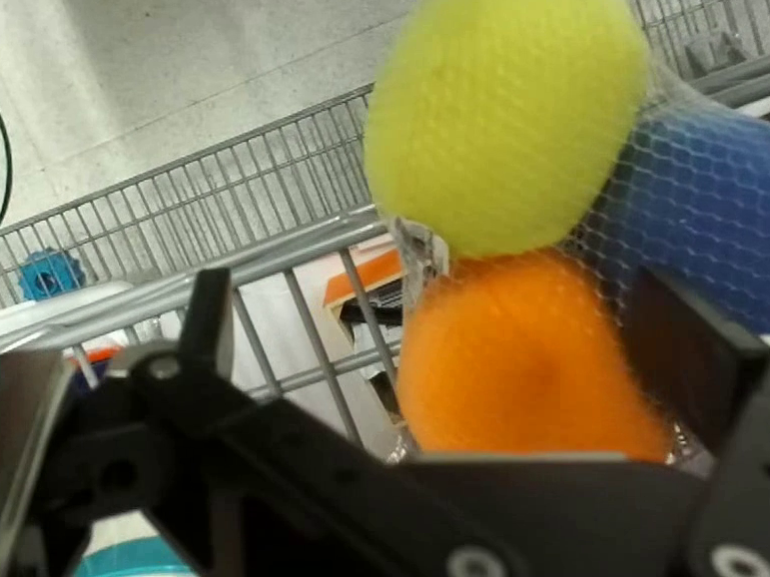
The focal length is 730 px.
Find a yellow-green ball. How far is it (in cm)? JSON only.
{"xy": [510, 86], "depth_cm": 17.2}
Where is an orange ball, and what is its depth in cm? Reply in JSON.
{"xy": [515, 378], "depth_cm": 18.6}
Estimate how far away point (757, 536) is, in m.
0.07
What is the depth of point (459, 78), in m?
0.18
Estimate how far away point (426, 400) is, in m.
0.20
